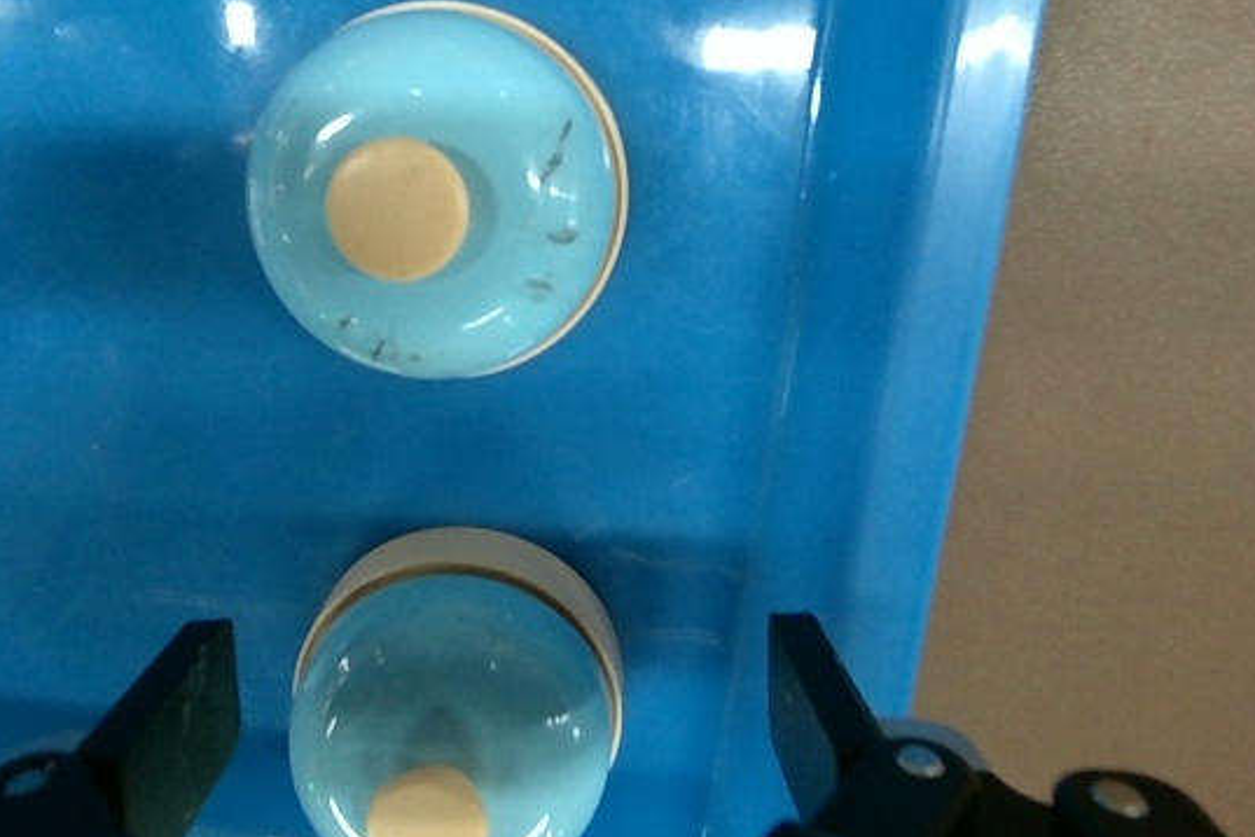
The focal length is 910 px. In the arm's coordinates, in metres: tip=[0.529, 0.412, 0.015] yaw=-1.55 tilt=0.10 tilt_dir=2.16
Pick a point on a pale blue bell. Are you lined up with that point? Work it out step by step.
Pale blue bell: at (459, 688)
Where the gripper would land: (502, 632)
Gap right in the picture ≈ -0.005 m
Gap up in the picture ≈ -0.002 m
Picture right, in the arm's axes = (cos(yaw), sin(yaw)) = (cos(-1.55), sin(-1.55)) = (0.021, -1.000)
Picture up, in the arm's axes = (-sin(yaw), cos(yaw)) = (1.000, 0.021)
Move = gap right × picture right + gap up × picture up = -0.005 × (0.021, -1.000) + (-0.002) × (1.000, 0.021) = (-0.002, 0.005) m
Target = tip + move = (0.529, 0.412) + (-0.002, 0.005) = (0.527, 0.417) m
Length of the move = √((-0.002)² + 0.005²) = 0.005 m
Lined up (within 0.02 m)? 0.005 < 0.02, so yes
